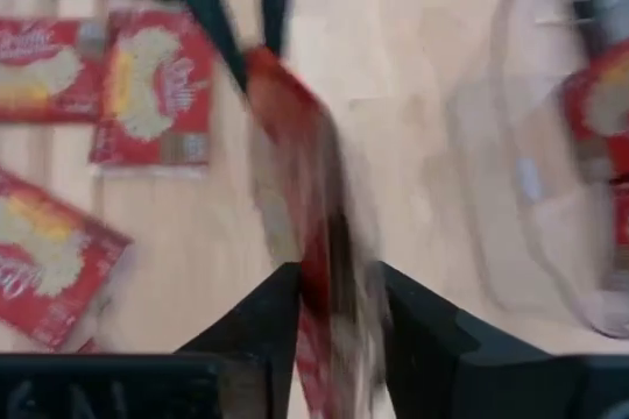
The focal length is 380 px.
Measured against the claw, the popcorn bag @ (154, 123) lies left.
In the gripper's forward direction, the gap from the tips to the red Orville packet @ (19, 254) measures 7.1 inches.
Seen from the camera, the popcorn bag @ (154, 123) lies at a depth of 13.3 inches.
To line up with the red Orville packet @ (19, 254), the gripper must shift left.
